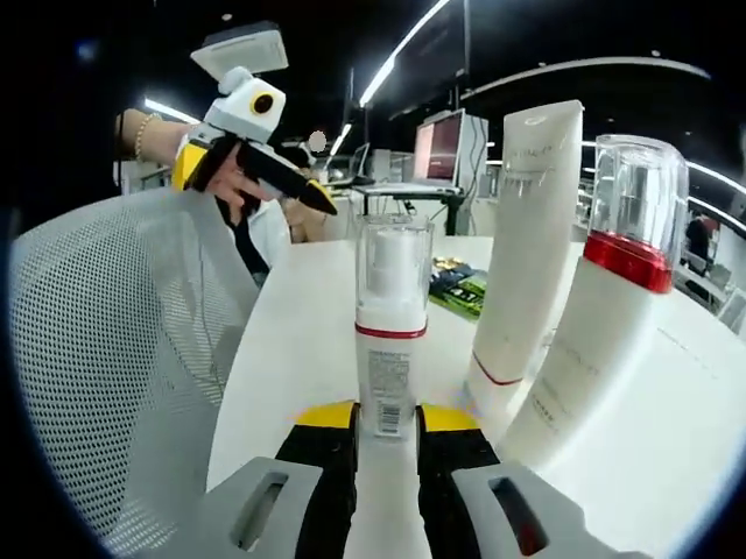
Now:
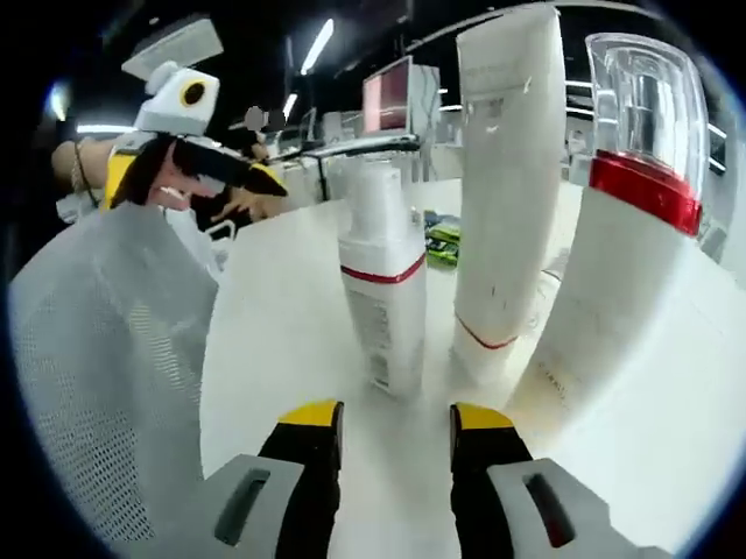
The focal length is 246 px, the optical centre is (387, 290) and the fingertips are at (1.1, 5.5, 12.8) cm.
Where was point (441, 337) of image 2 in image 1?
[458, 375]
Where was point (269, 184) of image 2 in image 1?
[323, 202]
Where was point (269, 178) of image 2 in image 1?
[323, 197]
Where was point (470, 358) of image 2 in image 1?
[480, 392]
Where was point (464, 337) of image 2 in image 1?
[478, 374]
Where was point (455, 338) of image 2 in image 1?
[469, 375]
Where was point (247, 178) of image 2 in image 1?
[303, 192]
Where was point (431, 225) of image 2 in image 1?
[464, 277]
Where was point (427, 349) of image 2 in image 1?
[444, 387]
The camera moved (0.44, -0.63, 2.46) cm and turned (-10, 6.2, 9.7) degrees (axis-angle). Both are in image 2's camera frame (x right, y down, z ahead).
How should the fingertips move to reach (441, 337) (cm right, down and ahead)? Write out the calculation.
Same point in image 1: (458, 375)
Lens distortion: too large to triangulate
Estimated depth ≈ 17.1 cm
Right of the camera = (x − centre x) × depth ÷ focal length = (441 − 387) × 17.1 ÷ 246 = 3.8 cm
Down from the camera = (y − centre y) × depth ÷ focal length = (337 − 290) × 17.1 ÷ 246 = 3.3 cm
From the fingertips = (right, down, depth) − fingertips = (3.8, 3.3, 17.1) − (1.1, 5.5, 12.8) = (2.7, -2.2, 4.3) cm
Between the fingers? no
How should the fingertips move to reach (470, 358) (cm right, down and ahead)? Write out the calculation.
Same point in image 1: (480, 392)
Lens distortion: too large to triangulate
Estimated depth ≈ 13.4 cm
Right of the camera ≈ 4.8 cm
Down from the camera ≈ 4.0 cm
From the fingertips = (right, down, depth) − fingertips = (4.8, 4.0, 13.4) − (1.1, 5.5, 12.8) = (3.7, -1.5, 0.6) cm
Between the fingers? maybe
